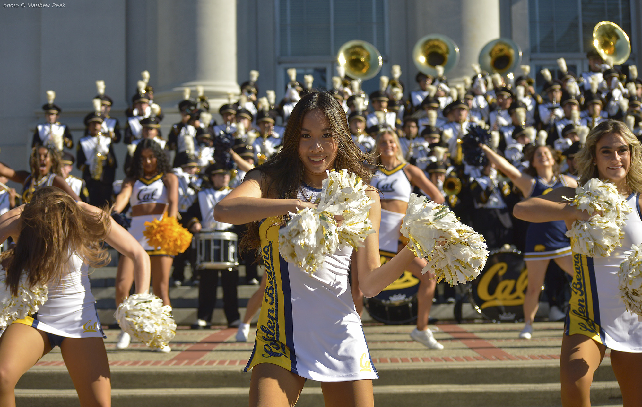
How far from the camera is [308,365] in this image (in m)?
2.38

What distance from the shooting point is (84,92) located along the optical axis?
50.4ft

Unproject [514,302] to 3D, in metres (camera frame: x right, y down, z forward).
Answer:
(2.27, 1.16, 7.32)

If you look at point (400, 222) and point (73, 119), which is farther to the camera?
point (73, 119)

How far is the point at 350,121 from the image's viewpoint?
981 centimetres

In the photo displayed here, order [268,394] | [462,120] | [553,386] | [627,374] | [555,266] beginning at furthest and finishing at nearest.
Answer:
[462,120] > [555,266] > [553,386] > [627,374] > [268,394]

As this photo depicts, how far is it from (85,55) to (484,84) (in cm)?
965

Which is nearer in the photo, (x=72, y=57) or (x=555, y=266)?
(x=555, y=266)

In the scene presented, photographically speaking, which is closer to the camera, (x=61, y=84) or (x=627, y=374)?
(x=627, y=374)

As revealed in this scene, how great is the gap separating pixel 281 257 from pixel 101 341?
1.32m

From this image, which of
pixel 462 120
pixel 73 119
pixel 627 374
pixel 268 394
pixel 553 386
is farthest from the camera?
pixel 73 119

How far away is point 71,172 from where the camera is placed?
44.4 ft

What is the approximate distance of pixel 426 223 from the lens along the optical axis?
2145 millimetres

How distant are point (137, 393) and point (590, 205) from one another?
11.2ft

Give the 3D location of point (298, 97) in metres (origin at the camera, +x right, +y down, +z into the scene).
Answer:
(-0.48, -2.20, 12.94)

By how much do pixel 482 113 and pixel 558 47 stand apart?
24.4 feet

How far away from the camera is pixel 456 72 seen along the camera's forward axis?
1466 cm

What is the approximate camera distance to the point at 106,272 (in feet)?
28.4

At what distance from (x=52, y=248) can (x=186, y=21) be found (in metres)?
11.8

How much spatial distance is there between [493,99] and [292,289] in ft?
35.6

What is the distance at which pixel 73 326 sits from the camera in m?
3.21

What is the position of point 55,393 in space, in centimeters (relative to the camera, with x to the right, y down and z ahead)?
(-199, 142, 469)

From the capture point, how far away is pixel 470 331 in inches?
267
